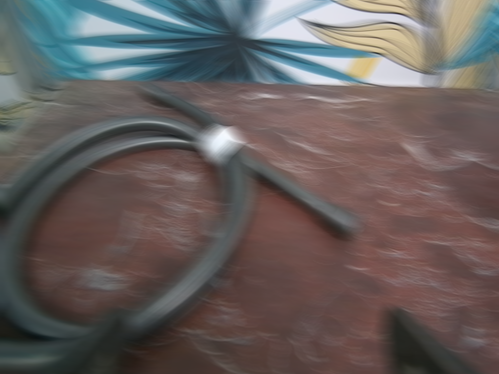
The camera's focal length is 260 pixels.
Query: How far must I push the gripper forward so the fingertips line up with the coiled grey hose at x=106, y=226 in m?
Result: 0.113 metres.
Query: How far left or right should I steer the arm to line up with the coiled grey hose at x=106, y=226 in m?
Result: 0.123 metres left.
